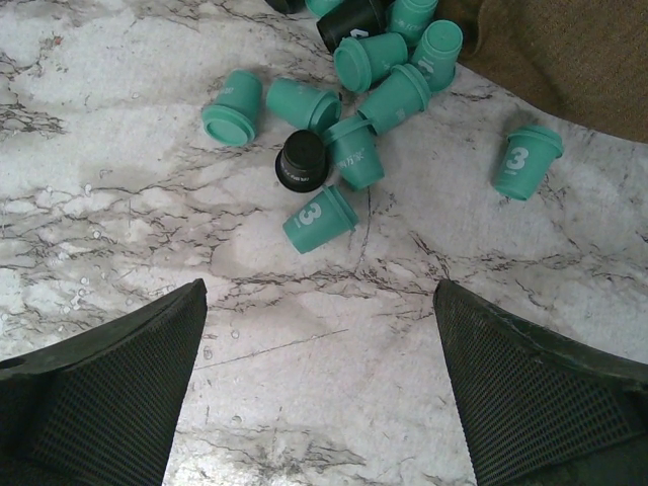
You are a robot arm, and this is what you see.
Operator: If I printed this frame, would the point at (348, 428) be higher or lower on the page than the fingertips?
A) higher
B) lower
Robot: B)
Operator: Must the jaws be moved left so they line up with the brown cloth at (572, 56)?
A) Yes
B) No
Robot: B)
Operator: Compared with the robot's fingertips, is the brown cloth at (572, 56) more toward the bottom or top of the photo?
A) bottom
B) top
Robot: B)
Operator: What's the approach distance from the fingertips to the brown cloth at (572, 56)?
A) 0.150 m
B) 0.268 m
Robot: A)
